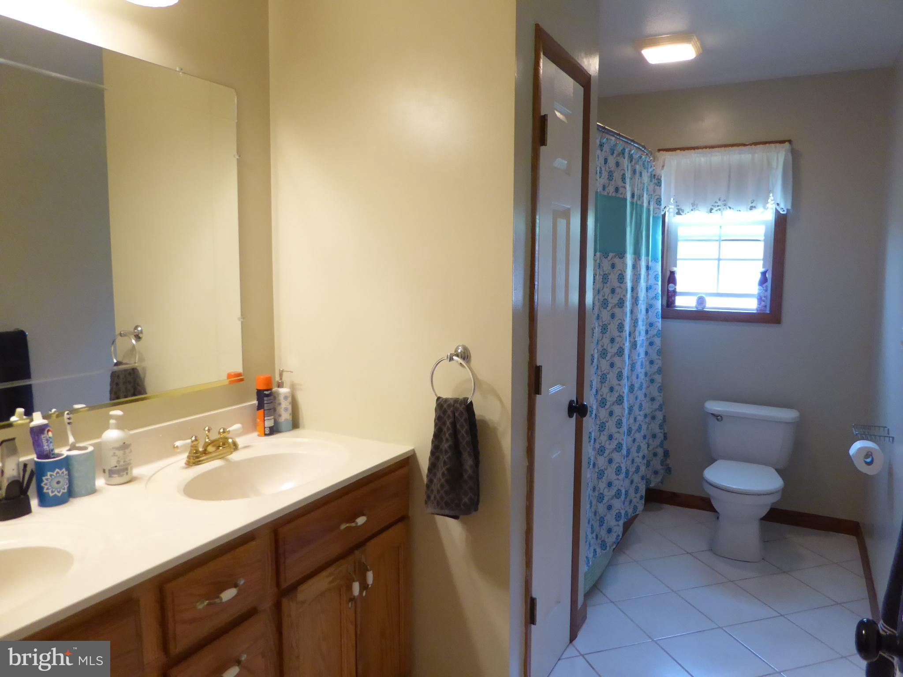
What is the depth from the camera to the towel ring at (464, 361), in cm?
181.0
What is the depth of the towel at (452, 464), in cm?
181.8
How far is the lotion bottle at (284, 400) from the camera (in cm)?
215.0
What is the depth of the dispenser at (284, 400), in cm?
215.0
